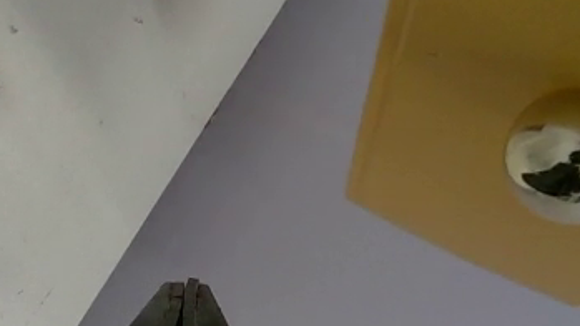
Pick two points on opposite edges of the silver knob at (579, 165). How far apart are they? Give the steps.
Real size ≈ 2.2 cm
Opposite edges: (579, 90), (579, 223)
Size in the image = 223 - 90 = 133 px
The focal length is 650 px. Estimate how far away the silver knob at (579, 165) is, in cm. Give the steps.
Depth = focal length · real size / size in the image = 650 · 2.2 / 133 = 10.8 cm
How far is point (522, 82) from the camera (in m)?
0.114
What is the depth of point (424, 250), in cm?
39.2
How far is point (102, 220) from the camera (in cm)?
29.3
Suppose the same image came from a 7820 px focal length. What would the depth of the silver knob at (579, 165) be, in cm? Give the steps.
Depth = focal length · real size / size in the image = 7820 · 2.2 / 133 = 129.4 cm
